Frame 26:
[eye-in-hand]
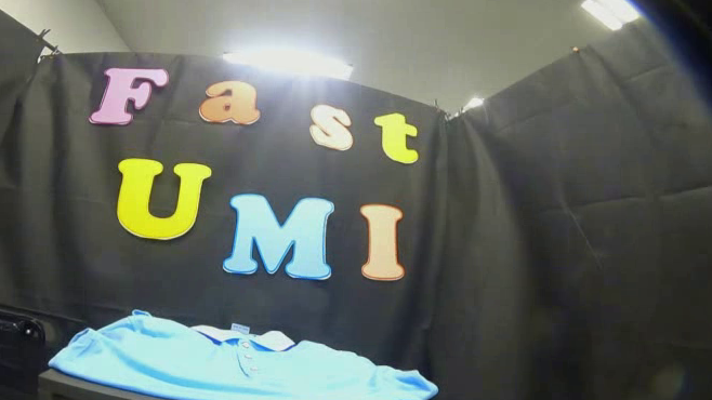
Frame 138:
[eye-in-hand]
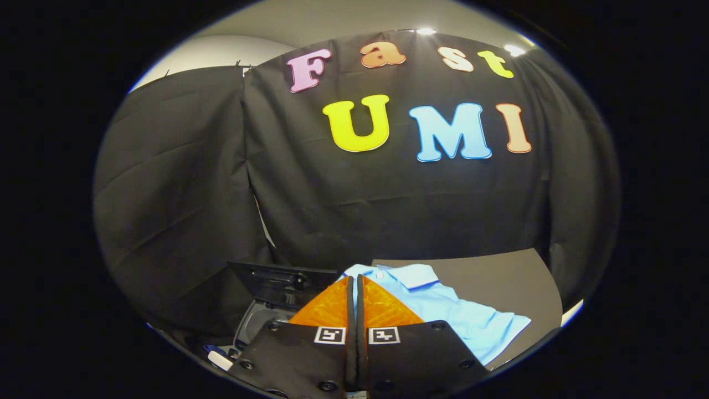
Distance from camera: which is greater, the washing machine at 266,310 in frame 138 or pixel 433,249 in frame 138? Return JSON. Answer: {"value": "pixel 433,249 in frame 138"}
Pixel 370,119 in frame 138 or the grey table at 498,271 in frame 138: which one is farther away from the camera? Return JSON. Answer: {"value": "pixel 370,119 in frame 138"}
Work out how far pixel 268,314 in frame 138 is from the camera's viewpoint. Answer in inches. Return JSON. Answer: {"value_in": 17.9}
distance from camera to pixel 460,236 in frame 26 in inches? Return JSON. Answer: {"value_in": 54.5}
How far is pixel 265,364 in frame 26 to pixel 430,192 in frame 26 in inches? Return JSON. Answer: {"value_in": 49.1}
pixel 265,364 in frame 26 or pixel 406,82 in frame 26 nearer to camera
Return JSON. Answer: {"value": "pixel 265,364 in frame 26"}
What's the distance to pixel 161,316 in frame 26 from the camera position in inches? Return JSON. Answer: {"value_in": 38.3}
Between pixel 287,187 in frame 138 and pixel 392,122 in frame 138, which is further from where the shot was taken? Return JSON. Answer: {"value": "pixel 287,187 in frame 138"}
